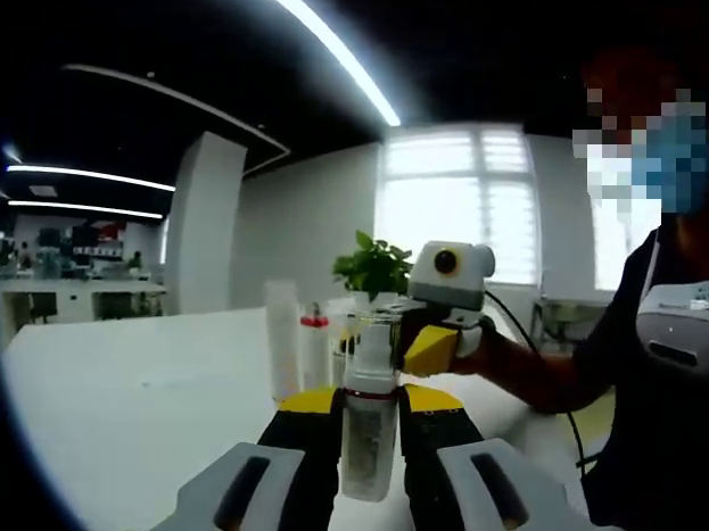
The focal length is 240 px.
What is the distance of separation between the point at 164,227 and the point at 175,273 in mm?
2410

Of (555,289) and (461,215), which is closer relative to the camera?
(555,289)

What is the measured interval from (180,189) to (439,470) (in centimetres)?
325.2

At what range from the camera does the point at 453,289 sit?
217mm

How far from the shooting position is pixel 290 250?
3.170 metres

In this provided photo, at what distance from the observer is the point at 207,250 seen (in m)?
2.377

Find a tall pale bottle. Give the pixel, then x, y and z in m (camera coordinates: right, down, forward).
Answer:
(283, 337), at (-0.086, 0.086, 0.275)

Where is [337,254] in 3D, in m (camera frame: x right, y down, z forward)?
(-0.201, -0.134, 2.847)

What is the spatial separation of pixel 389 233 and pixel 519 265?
1414 mm

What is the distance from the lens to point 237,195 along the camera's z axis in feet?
8.771

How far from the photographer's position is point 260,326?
0.779m

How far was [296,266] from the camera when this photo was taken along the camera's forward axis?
3112 mm

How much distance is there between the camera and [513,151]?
1.982m

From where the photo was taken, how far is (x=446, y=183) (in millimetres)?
2339

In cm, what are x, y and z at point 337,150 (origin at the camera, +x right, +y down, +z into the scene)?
(-24.0, -153.6, 297.0)

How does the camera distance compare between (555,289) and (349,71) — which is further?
(555,289)

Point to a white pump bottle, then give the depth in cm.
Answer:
[369,428], 9.8 cm

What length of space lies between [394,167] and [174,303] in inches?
115.98

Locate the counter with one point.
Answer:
(128, 388)

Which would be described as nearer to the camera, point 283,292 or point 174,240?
point 283,292

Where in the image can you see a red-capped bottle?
[314, 345]
